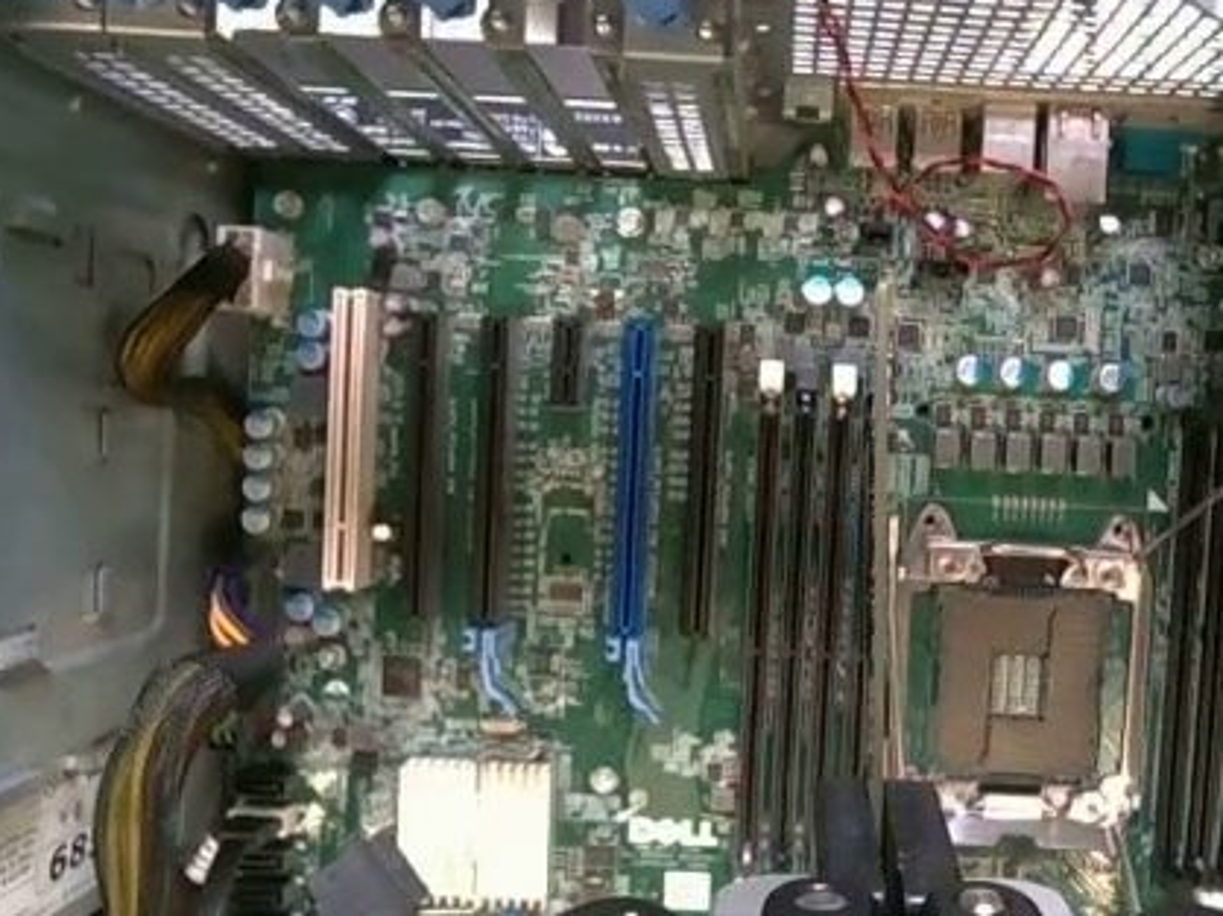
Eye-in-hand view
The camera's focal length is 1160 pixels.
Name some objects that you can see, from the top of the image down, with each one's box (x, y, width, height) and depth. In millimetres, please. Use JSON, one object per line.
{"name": "black yellow cable bundle", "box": [117, 243, 132, 211], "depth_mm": 265}
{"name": "black memory slot", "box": [407, 313, 44, 307], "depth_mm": 324}
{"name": "black memory slot", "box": [468, 316, 44, 310], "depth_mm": 329}
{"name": "blue expansion slot", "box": [609, 316, 49, 328], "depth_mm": 329}
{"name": "black memory slot", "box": [679, 325, 47, 313], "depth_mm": 330}
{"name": "black memory slot", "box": [772, 389, 47, 477], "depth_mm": 335}
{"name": "black memory slot", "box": [843, 398, 32, 378], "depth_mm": 337}
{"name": "black memory slot", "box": [737, 401, 44, 454], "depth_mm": 333}
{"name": "black memory slot", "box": [805, 401, 46, 395], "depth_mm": 335}
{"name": "black memory slot", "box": [1159, 427, 52, 448], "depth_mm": 340}

